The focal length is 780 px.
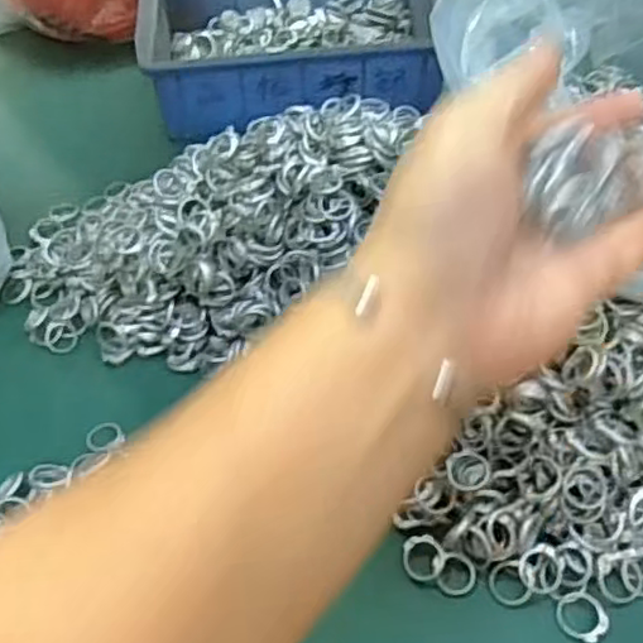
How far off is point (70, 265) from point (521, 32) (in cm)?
31.5

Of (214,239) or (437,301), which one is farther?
(214,239)

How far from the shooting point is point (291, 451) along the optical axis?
0.645 feet

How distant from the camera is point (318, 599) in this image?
0.682 feet

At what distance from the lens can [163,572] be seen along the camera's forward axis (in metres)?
0.180

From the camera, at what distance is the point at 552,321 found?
0.229 metres

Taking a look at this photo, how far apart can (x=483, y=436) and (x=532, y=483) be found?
0.034 m

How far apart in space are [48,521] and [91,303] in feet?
1.012

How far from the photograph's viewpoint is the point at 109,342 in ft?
1.536

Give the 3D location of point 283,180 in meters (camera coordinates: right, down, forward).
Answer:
(-0.022, -0.080, 0.440)

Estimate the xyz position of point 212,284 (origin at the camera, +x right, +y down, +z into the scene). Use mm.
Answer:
(-63, -21, 452)

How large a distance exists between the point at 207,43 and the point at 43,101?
150mm

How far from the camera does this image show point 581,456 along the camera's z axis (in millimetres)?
374

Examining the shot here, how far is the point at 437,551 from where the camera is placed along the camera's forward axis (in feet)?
1.244

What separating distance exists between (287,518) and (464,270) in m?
0.081

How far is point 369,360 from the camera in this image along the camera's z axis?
0.678 feet

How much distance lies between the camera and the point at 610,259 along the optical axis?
25.3 centimetres

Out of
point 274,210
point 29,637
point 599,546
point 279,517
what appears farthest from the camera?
point 274,210

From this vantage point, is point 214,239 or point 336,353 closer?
point 336,353

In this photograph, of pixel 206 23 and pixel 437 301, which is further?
pixel 206 23

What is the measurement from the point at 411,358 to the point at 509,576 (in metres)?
0.204

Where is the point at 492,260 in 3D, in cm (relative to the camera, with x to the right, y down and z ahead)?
(4.9, -1.7, 22.2)

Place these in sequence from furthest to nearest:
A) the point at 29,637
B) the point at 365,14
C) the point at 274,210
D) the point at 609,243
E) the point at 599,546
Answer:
the point at 365,14 > the point at 274,210 > the point at 599,546 > the point at 609,243 > the point at 29,637
